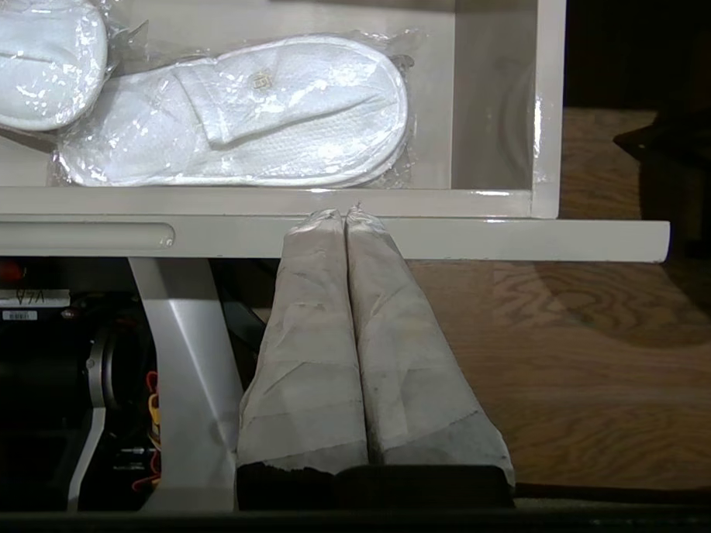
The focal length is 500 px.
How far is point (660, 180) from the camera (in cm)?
79.6
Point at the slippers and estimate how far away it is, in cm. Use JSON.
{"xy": [235, 115], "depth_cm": 36.2}
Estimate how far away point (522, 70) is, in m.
0.269
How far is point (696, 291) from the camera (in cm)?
81.0
